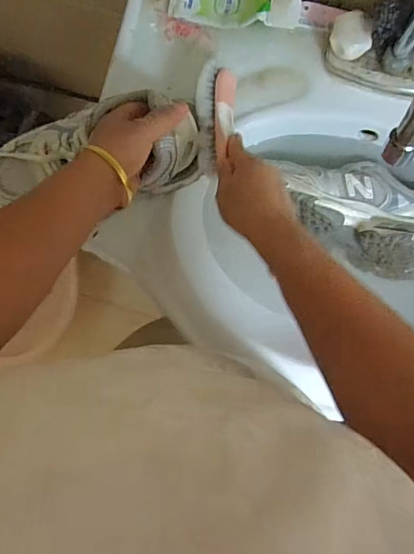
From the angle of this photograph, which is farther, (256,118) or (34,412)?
(256,118)

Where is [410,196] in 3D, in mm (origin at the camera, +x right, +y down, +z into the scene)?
(229, -90, 527)

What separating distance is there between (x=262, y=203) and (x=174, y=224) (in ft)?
0.559

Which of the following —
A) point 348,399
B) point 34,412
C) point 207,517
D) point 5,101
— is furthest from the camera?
point 5,101

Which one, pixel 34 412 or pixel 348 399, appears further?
pixel 348 399

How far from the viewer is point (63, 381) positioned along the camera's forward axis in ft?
0.733

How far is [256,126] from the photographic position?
545 mm

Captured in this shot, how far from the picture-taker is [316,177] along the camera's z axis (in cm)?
53.6

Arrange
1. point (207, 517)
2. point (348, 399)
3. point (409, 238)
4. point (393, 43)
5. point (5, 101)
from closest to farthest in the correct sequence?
1. point (207, 517)
2. point (348, 399)
3. point (393, 43)
4. point (409, 238)
5. point (5, 101)

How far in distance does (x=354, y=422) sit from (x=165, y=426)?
0.169 meters

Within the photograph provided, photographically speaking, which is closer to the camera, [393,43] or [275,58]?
[393,43]

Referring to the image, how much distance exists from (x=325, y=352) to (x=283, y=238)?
0.092 m

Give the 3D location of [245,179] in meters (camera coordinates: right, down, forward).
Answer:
(0.034, -0.084, 0.405)

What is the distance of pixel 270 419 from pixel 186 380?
5.4 cm

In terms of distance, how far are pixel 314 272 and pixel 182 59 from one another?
315 mm

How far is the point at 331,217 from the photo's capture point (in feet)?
1.712

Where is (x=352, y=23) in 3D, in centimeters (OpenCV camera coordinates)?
(13.9, -24.3, 44.6)

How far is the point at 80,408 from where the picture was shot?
20.8 centimetres

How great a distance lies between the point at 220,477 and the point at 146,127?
314 mm

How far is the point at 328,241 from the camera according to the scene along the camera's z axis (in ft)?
1.815

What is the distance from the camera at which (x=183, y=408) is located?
23.0 cm

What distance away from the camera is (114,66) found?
1.736 ft

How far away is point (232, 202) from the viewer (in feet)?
1.334
